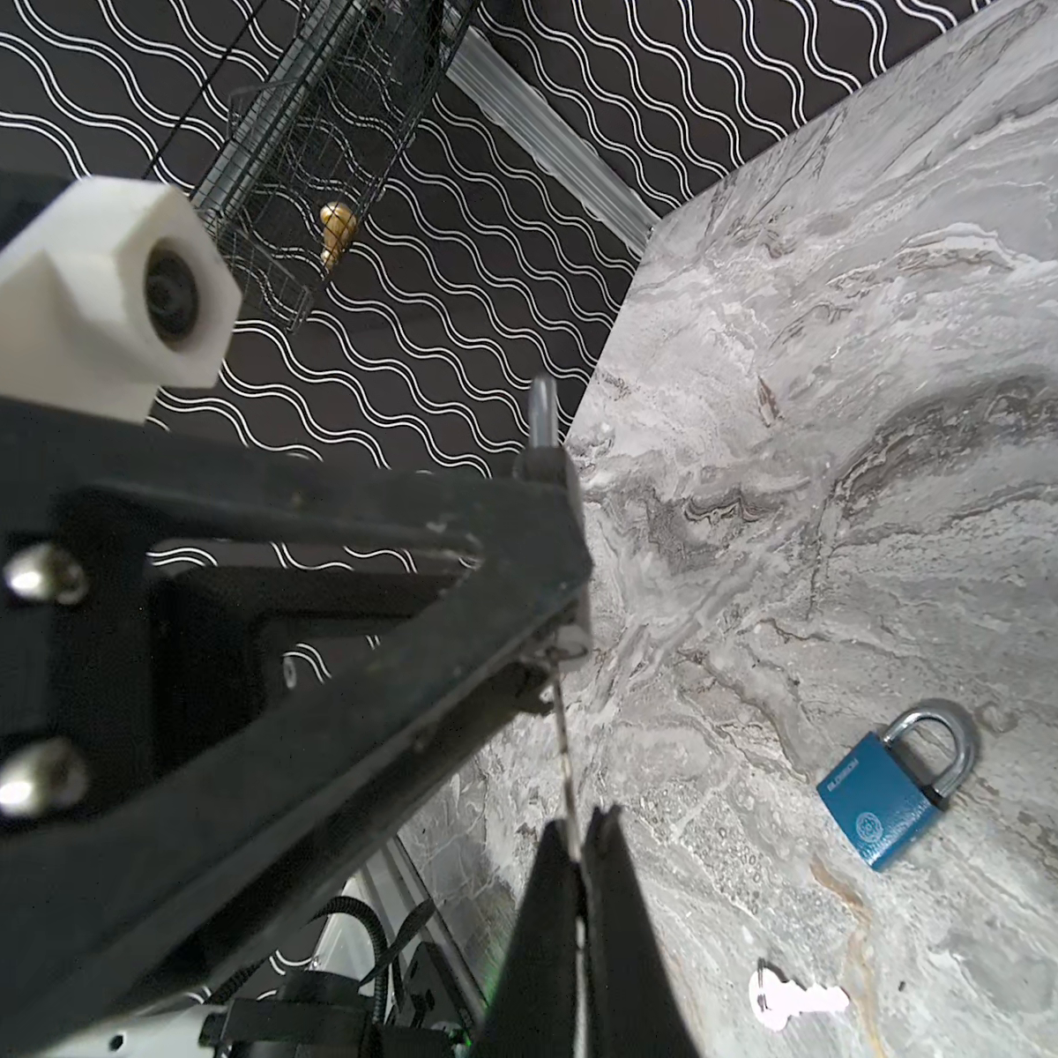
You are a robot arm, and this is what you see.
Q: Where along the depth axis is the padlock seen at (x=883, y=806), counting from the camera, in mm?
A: The padlock seen at (x=883, y=806) sits about 233 mm away.
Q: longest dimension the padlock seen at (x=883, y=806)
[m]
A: Looks like 0.065 m.
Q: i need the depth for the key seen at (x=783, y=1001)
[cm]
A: It's roughly 24.3 cm from the lens.
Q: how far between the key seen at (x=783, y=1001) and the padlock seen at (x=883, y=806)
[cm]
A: Looks like 8.8 cm.
